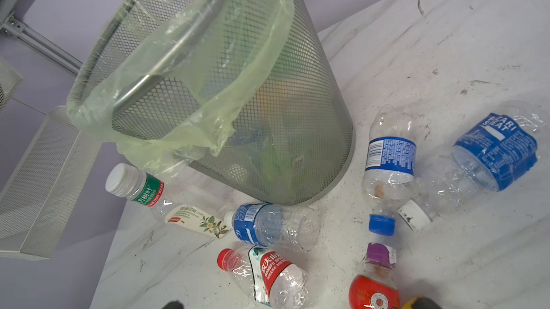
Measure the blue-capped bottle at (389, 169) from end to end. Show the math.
Actual size ≈ 15.7 cm
Edge pixels: (380, 234), (398, 109)
Apparent size = √((398 - 380)² + (234 - 109)²) = 126 px
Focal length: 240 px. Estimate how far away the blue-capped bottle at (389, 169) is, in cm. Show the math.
Depth = focal length · actual size / apparent size = 240 · 15.7 / 126 = 29.9 cm
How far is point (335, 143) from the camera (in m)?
0.33
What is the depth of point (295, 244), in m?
0.32
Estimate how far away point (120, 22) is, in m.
0.31
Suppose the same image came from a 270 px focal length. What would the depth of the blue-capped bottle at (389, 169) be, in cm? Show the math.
Depth = focal length · actual size / apparent size = 270 · 15.7 / 126 = 33.6 cm
